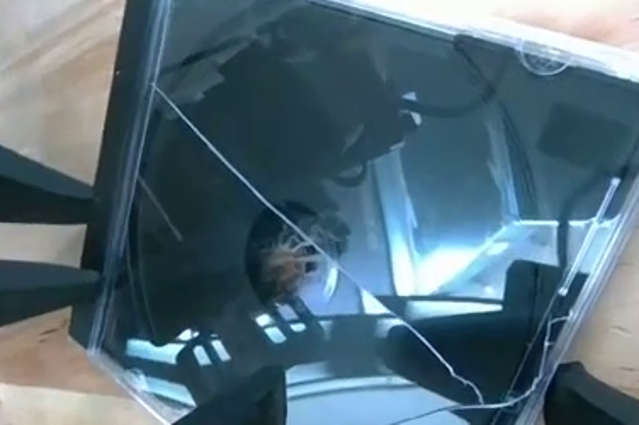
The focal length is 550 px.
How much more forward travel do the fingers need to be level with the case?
16 mm
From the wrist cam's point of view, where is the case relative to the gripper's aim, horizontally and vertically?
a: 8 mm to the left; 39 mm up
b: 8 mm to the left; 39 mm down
a
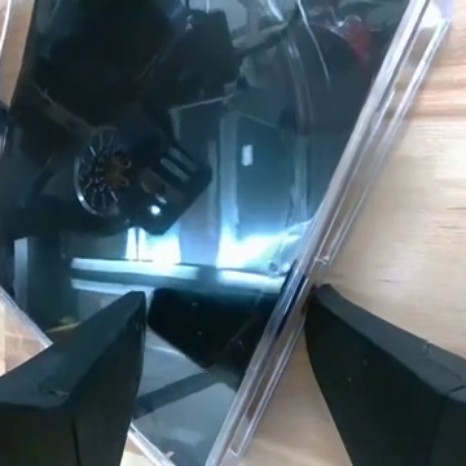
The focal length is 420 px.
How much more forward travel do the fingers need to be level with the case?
15 mm
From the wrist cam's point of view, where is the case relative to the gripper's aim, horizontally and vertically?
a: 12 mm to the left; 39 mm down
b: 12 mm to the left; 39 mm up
b
